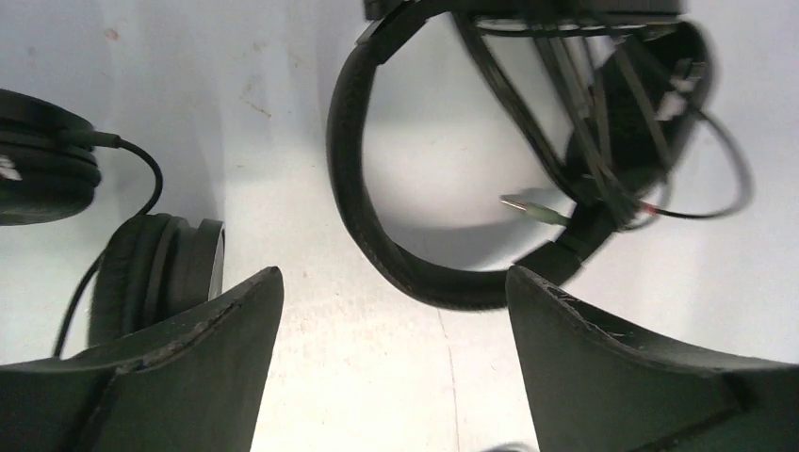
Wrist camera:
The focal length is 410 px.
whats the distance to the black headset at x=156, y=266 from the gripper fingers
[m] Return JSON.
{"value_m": 0.079}
